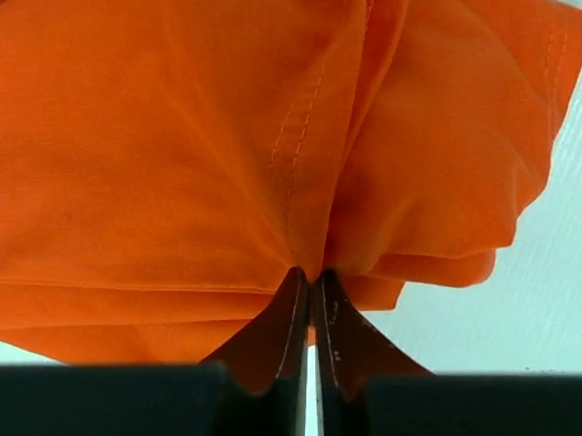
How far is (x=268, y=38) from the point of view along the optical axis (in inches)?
6.12

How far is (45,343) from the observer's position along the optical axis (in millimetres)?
221

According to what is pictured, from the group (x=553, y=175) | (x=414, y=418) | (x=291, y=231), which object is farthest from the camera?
(x=553, y=175)

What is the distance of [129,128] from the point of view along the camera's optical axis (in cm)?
17.7

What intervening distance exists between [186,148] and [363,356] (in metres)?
0.12

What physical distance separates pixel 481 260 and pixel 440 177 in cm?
3.9

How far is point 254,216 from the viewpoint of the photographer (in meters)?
0.18

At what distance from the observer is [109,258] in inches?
7.33

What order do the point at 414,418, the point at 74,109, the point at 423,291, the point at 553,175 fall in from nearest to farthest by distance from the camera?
the point at 414,418 < the point at 74,109 < the point at 553,175 < the point at 423,291

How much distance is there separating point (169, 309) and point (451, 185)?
11.5 centimetres

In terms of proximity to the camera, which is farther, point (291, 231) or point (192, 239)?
point (192, 239)

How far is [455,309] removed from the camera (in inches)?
9.12

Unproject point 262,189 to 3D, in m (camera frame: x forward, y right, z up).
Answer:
(0.160, -0.009, 0.009)

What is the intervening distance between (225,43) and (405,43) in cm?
5.7

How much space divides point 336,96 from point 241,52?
0.03 m

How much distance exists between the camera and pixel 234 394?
38 mm

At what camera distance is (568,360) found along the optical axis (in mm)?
241

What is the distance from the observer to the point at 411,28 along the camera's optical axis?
15.7 cm

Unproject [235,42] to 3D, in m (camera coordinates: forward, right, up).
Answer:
(0.156, -0.017, 0.055)

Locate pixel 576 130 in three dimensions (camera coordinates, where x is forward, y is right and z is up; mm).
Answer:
(192, 114, 35)

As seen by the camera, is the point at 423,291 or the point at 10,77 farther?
the point at 423,291

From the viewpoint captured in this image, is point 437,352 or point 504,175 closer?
point 504,175
